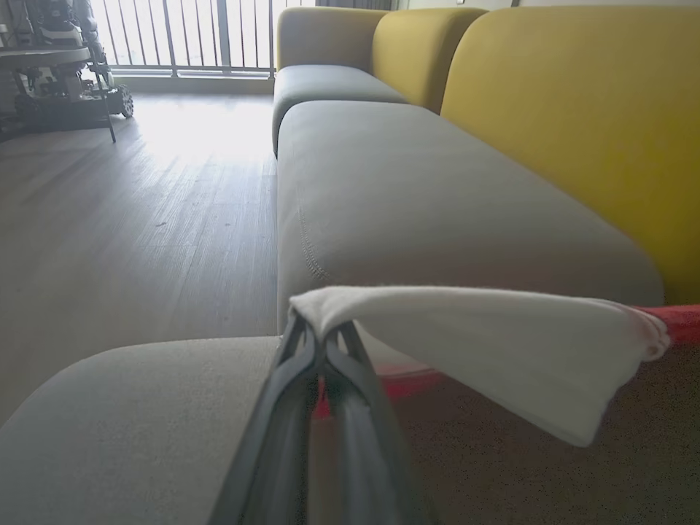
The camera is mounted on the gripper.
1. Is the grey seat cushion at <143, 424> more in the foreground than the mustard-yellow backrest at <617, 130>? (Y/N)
Y
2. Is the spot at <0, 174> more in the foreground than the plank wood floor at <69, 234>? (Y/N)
N
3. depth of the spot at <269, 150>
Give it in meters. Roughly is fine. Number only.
1.71
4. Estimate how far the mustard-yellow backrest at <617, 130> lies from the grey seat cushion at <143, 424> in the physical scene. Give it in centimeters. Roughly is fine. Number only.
83
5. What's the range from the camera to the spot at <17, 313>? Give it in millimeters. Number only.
769
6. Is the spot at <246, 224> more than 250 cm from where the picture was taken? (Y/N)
N
